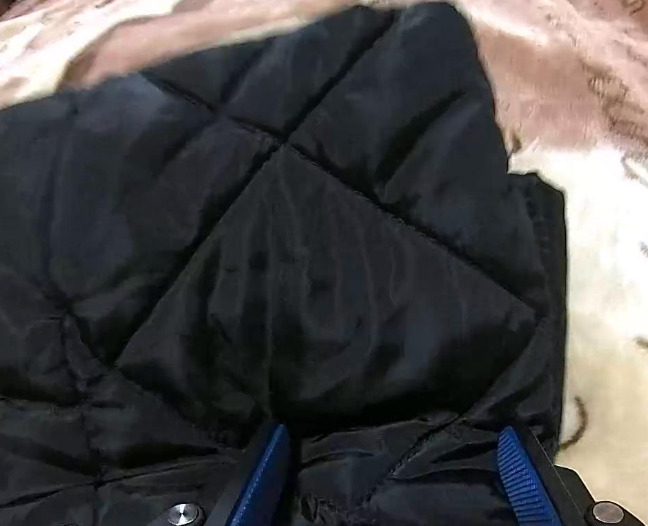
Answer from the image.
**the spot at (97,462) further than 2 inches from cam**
yes

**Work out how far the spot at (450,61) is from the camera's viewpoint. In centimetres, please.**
11.4 centimetres

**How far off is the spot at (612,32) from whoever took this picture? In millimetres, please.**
262 millimetres

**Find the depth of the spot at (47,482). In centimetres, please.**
11.3 centimetres

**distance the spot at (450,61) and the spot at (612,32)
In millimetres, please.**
286 millimetres

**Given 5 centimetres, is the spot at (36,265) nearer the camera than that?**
no

